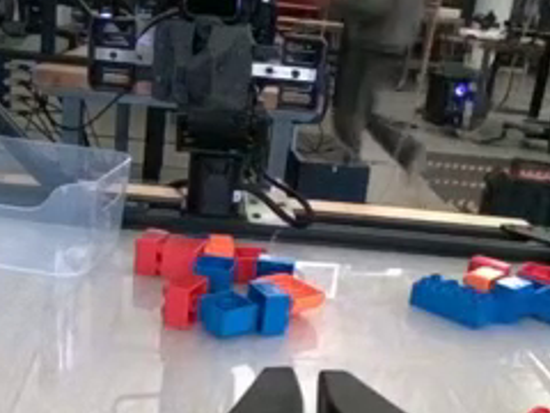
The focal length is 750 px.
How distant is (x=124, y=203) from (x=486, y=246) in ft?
1.310

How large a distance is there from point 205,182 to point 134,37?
6.94 inches

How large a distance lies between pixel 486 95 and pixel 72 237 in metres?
4.026

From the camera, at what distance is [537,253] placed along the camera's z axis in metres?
0.843

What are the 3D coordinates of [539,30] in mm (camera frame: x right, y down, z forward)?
(1450, -955, 4335)

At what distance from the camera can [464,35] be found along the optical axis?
4503mm

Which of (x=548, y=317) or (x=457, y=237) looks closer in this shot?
(x=548, y=317)

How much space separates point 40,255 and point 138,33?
0.204m

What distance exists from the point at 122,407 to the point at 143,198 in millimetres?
393

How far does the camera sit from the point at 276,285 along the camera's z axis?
0.569 meters

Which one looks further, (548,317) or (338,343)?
(548,317)

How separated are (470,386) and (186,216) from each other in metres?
0.361

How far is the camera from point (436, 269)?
0.773 m

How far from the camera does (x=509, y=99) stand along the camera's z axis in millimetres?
4506

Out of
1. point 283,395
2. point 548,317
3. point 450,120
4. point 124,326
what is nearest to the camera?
point 283,395

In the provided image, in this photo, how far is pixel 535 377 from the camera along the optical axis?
54.4 centimetres

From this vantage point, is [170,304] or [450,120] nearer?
[170,304]

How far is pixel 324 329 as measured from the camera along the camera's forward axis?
0.590m

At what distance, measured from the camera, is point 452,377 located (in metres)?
0.532

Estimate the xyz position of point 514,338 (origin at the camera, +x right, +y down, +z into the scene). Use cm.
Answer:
(19.5, 10.8, 61.6)

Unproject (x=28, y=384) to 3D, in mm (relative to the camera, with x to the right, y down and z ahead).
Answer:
(-155, 111, 451)

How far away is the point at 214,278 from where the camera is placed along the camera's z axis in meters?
0.580

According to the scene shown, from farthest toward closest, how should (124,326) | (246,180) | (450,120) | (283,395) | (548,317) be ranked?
(450,120), (246,180), (548,317), (124,326), (283,395)
